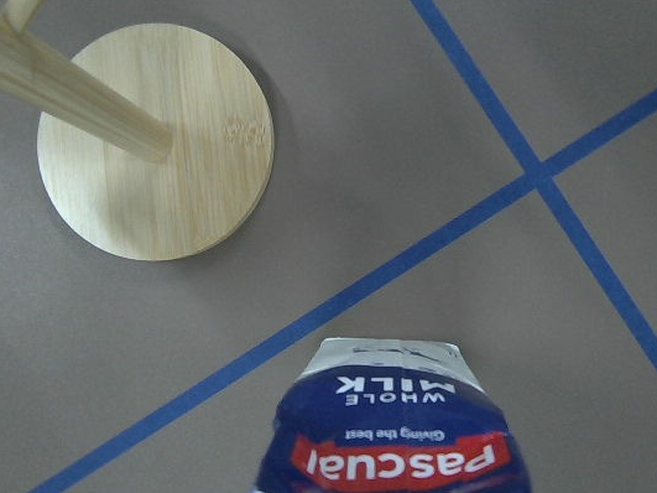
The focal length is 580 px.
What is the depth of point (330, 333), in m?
0.311
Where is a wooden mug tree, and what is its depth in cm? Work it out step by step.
Location: (156, 138)
Edges: (38, 153), (212, 39)
Apparent size = √((212 - 38)² + (153 - 39)²) = 208 px
True size ≈ 11.1 cm
Distance = focal length × true size / apparent size = 580 × 11.1 / 208 = 31.0 cm
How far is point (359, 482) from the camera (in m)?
0.142
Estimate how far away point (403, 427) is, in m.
0.158
